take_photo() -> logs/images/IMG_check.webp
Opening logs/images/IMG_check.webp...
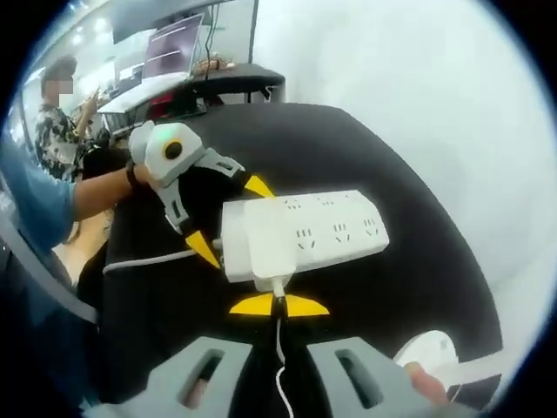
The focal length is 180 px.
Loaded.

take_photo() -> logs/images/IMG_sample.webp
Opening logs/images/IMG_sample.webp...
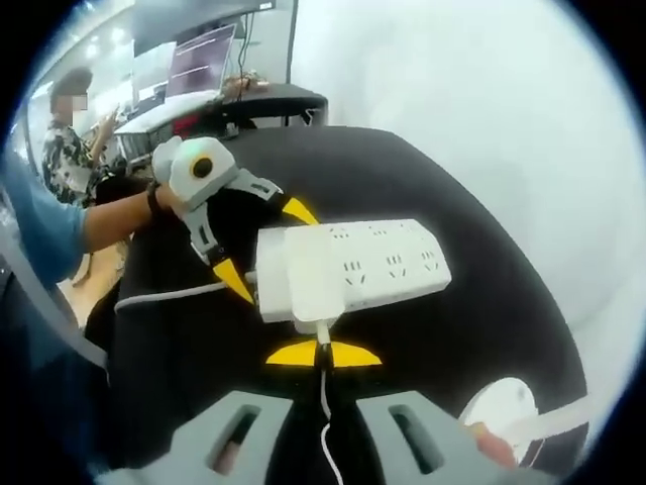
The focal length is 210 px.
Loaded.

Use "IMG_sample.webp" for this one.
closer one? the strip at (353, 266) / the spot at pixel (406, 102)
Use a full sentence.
The strip at (353, 266) and the spot at pixel (406, 102) differ in depth, and the closer of them is the strip at (353, 266).
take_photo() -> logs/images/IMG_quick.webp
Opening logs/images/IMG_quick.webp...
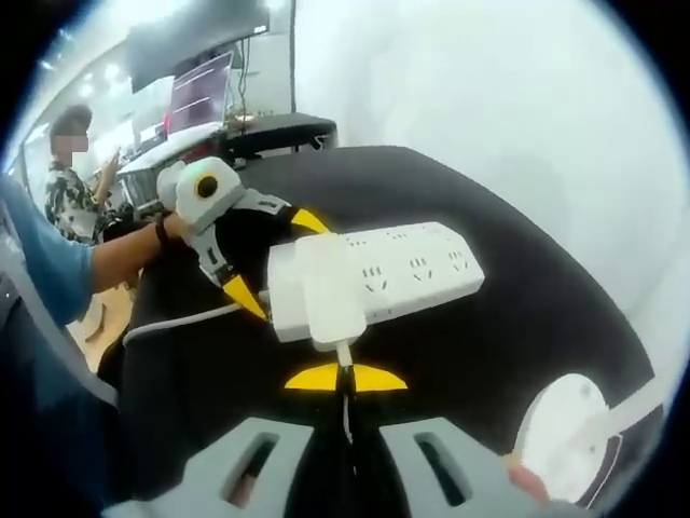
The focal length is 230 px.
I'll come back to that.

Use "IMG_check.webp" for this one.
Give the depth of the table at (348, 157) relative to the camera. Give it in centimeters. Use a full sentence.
The distance between the lens and the table at (348, 157) is 37.3 centimetres.
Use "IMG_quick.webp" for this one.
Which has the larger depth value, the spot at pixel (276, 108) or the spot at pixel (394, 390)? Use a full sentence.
Between the spot at pixel (276, 108) and the spot at pixel (394, 390), the more distant from the lens is the spot at pixel (276, 108).
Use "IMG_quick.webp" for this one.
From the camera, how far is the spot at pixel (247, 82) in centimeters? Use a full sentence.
The spot at pixel (247, 82) appears at a camera distance of 164.8 centimetres.
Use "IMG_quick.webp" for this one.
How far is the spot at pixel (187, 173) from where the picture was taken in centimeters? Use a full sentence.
The distance from the camera to the spot at pixel (187, 173) is 17.1 centimetres.
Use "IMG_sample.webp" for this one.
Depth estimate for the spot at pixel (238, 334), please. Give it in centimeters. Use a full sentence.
The camera is separated from the spot at pixel (238, 334) by 16.7 centimetres.
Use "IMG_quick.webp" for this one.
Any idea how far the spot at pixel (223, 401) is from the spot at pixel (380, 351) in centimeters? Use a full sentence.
The distance of the spot at pixel (223, 401) from the spot at pixel (380, 351) is about 13.0 centimetres.
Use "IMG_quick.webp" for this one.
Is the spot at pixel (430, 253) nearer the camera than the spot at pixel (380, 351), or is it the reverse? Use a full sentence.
Out of the spot at pixel (430, 253) and the spot at pixel (380, 351), closest to the camera is the spot at pixel (380, 351).
